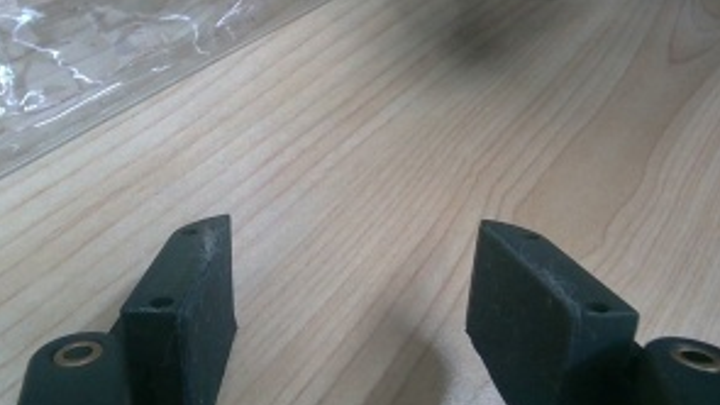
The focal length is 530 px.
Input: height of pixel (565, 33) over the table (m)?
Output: 0.000 m
